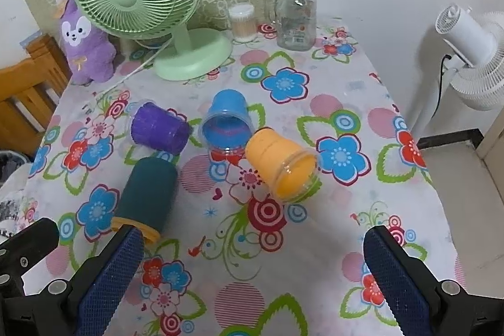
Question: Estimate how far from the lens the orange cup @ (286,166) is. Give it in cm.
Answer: ~30.3 cm

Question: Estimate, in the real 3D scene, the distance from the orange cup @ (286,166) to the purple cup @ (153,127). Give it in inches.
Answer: ~8.0 in

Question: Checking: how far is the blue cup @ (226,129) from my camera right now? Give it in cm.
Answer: ~40.3 cm

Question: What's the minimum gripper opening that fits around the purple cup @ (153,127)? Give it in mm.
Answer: ~58 mm

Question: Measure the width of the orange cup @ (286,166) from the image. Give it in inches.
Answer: ~2.4 in

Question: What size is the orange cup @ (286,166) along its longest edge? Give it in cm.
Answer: ~10.0 cm

